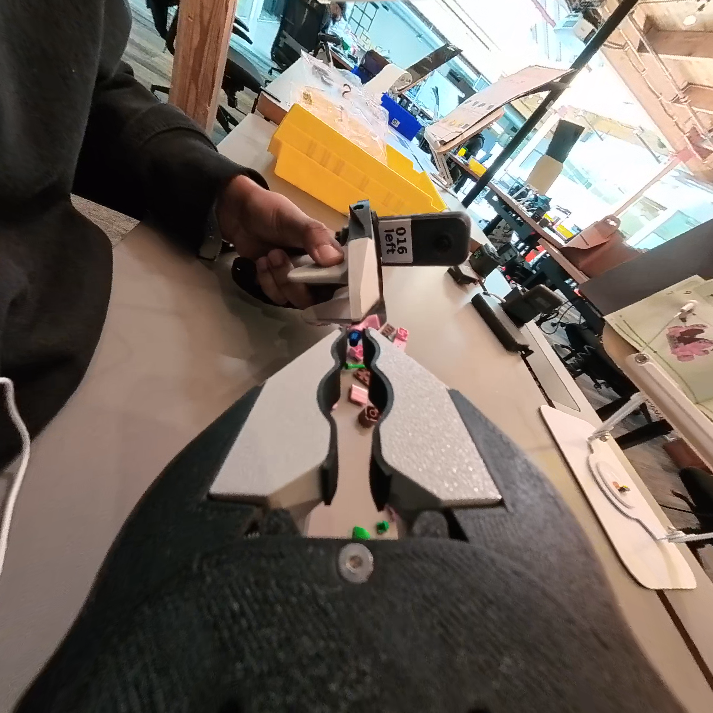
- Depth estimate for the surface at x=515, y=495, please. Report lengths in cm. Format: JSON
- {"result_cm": 6.4}
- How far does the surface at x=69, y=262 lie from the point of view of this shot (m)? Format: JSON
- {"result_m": 0.188}
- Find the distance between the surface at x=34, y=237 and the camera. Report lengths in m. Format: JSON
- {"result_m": 0.176}
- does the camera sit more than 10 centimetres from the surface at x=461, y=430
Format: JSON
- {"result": false}
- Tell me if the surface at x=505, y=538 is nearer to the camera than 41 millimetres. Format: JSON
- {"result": false}
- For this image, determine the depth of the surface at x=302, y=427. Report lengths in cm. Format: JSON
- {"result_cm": 8.0}
